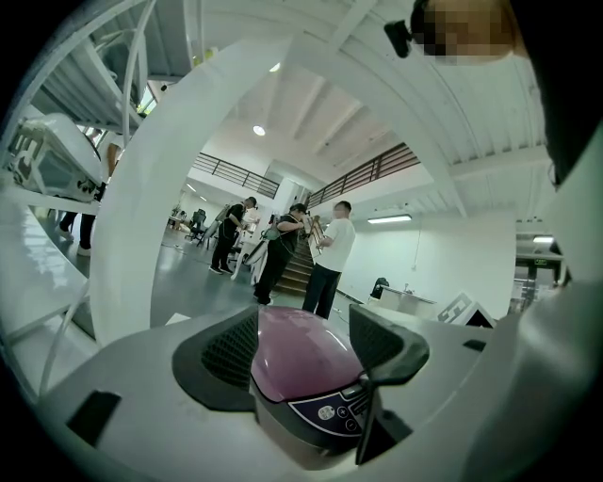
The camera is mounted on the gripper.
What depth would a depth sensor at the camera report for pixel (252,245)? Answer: 249 cm
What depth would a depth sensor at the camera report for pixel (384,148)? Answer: 452 cm
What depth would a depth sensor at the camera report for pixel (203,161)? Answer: 488 cm
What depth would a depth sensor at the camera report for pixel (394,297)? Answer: 243 cm
